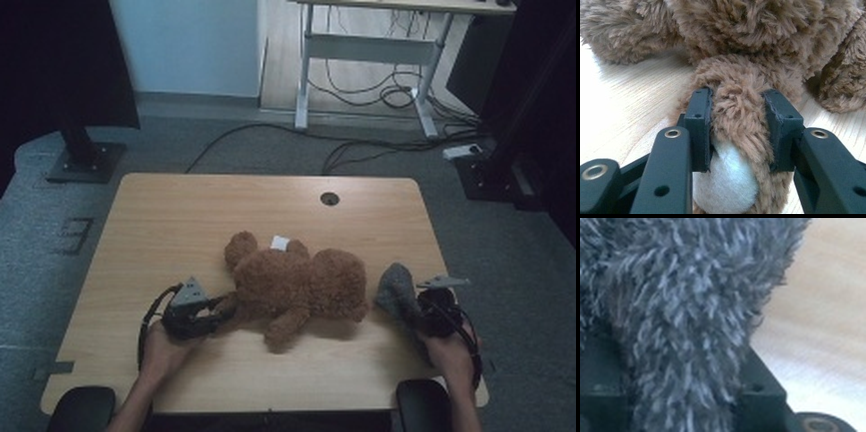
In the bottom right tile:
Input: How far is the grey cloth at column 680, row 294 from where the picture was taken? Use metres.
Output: 0.080 metres.
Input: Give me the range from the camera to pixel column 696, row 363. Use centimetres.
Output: 7.8 centimetres.
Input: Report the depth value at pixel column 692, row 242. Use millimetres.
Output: 83 millimetres.
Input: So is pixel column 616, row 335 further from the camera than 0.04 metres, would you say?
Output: Yes.
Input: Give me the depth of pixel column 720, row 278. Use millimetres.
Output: 83 millimetres.
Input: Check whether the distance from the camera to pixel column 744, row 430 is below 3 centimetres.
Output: No.
